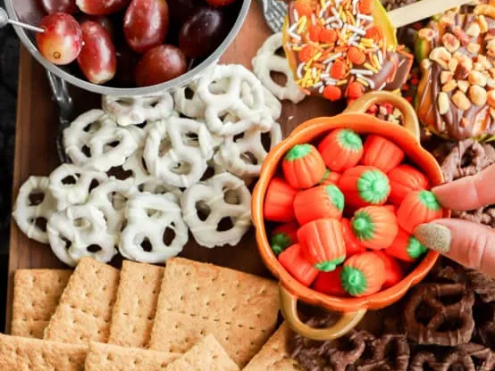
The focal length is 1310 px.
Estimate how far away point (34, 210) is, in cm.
65.6
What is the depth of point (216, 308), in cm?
64.8
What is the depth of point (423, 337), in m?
0.626
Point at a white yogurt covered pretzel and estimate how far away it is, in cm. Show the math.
Location: (218, 210)
Endpoints: (207, 247), (229, 173)
Size in the image = √((229 − 207)² + (247 − 173)²) = 77 px
Physical size ≈ 3.8 cm
Distance from the camera = focal length × physical size / size in the image = 1310 × 3.8 / 77 = 64.6 cm
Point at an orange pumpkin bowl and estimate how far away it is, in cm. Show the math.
Location: (263, 241)
Endpoints: (311, 337), (373, 94)
Size in the image = √((373 − 311)² + (337 − 94)²) = 251 px
Physical size ≈ 11.7 cm
Distance from the camera = focal length × physical size / size in the image = 1310 × 11.7 / 251 = 61.1 cm
